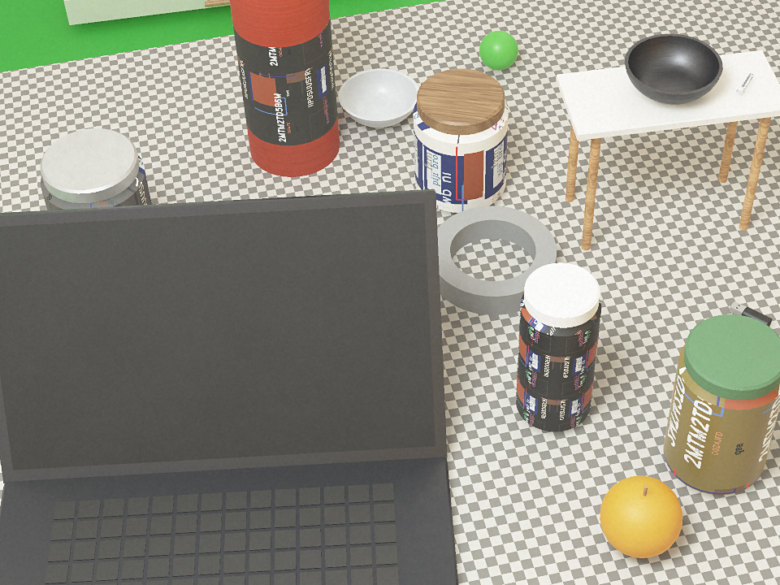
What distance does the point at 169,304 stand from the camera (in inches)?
43.94

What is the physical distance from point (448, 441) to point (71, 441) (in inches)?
11.80

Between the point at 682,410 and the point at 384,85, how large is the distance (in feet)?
1.75

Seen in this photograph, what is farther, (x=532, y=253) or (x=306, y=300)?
(x=532, y=253)

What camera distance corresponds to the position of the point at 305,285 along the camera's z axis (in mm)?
1115

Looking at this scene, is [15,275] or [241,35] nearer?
[15,275]

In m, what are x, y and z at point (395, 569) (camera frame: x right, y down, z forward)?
(0.004, 0.206, 1.088)

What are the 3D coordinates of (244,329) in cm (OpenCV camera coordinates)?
(-11.1, 2.8, 112.3)

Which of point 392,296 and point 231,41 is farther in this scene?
point 231,41

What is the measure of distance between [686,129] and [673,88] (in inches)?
7.66

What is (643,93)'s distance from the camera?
1225 mm

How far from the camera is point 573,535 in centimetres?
111.9

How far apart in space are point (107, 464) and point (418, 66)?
1.882ft

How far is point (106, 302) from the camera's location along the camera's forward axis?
3.657ft

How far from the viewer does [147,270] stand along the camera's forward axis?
3.635 feet

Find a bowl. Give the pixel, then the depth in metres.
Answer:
(673, 67), 1.261 metres

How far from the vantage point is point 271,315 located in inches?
44.12

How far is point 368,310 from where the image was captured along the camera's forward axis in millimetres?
1121
